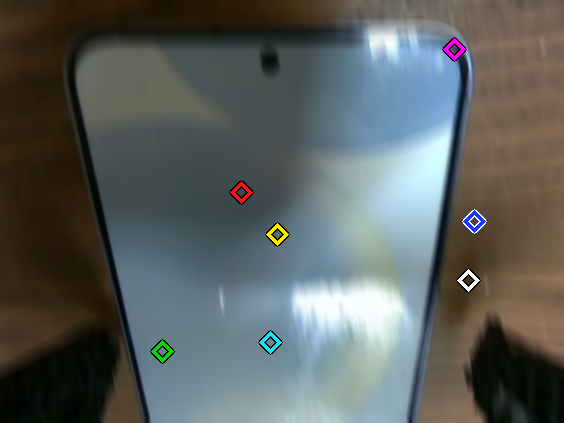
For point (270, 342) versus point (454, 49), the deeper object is point (270, 342).
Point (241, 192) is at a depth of 8.2 cm.
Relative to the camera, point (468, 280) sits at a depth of 9.8 cm.
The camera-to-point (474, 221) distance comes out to 9.1 cm.
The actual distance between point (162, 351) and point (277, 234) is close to 4.5 cm.
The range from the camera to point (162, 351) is 9.9 cm.
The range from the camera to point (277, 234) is 8.5 cm.
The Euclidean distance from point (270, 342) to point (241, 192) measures 4.1 cm.
